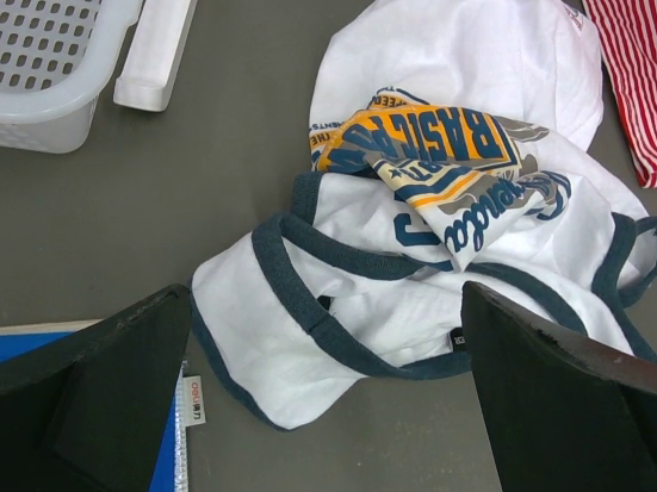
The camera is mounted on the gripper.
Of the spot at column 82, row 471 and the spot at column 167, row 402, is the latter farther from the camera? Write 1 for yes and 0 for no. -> 1
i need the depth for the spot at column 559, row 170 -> about 29.6 cm
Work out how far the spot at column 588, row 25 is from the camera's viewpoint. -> about 38.3 cm
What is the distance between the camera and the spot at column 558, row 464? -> about 8.8 cm
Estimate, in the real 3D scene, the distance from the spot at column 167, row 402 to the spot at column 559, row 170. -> about 27.1 cm
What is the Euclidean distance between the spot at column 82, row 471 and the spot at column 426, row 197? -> about 19.0 cm
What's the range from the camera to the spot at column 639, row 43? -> about 44.0 cm
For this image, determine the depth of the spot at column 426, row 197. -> about 23.6 cm
